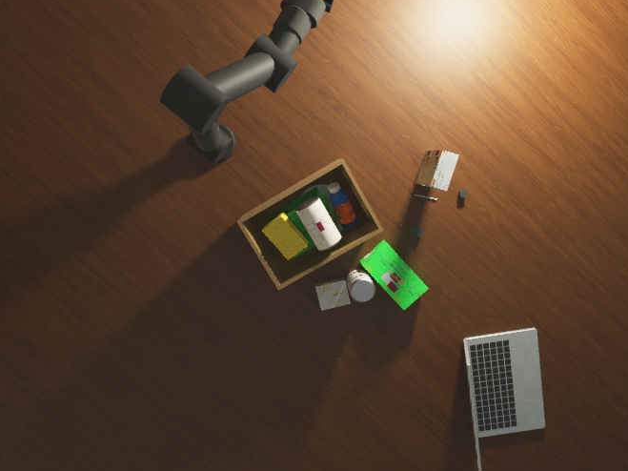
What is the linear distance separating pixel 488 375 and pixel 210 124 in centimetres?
110.6

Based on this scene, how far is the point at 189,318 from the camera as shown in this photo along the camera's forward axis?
5.141 feet

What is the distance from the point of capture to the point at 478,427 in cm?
162.3

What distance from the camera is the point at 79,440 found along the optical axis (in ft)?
5.272

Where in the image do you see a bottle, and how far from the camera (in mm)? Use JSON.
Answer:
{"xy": [342, 206], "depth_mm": 1444}

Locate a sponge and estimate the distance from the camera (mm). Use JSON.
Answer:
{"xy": [285, 235], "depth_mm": 1392}

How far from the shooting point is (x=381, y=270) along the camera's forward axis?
1.501 meters

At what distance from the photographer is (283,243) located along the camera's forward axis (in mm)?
1400

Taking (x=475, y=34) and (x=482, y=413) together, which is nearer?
(x=475, y=34)

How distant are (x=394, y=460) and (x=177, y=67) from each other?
1.266 meters

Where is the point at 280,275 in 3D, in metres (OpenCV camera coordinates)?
(-0.090, 0.107, 1.506)

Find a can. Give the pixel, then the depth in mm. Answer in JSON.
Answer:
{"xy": [318, 223], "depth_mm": 1349}

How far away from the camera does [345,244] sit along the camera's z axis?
4.668ft

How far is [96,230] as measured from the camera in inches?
60.05

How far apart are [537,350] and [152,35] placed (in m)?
1.359

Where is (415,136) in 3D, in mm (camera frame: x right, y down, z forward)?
(273, -265, 1517)

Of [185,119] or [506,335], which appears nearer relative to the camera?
[185,119]

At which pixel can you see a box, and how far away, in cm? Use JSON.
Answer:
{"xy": [437, 169], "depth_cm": 135.9}

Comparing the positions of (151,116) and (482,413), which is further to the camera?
(482,413)

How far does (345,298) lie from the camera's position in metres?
1.542

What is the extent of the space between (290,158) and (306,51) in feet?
0.923
